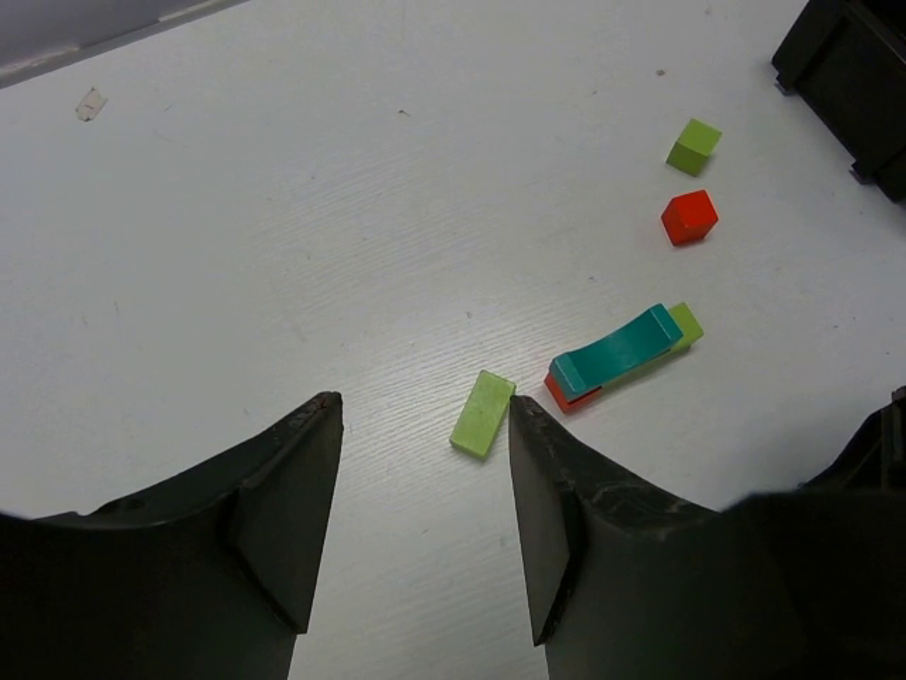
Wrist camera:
**Question:** Relative to the lime green wooden block @ (479, 421), tell me if the lime-green block @ (681, 312) is right or left in the image.
**Answer:** Right

**Question:** In the picture, is the red block @ (690, 216) further left or further right than the lime green wooden block @ (479, 421)?
**Answer:** Right

**Question:** Tell me if the lime green wooden block @ (479, 421) is up or down from the lime-green block @ (681, 312) in this photo.
**Answer:** Down

**Question:** I need the image direction: is the lime green wooden block @ (479, 421) up or down from the red block @ (690, 216) in this shot?
**Answer:** Down

**Question:** Does the lime green wooden block @ (479, 421) have a width larger than 0.012 meters?
**Answer:** Yes

